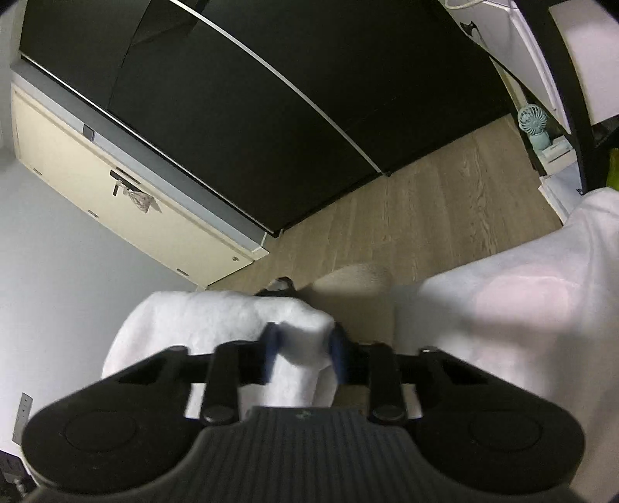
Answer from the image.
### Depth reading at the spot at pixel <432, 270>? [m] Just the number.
0.77

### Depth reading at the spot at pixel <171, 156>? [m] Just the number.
1.29

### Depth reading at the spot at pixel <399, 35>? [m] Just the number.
0.64

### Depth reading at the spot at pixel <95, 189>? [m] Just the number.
1.54

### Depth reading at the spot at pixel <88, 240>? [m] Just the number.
1.83

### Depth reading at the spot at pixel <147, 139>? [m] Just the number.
1.22

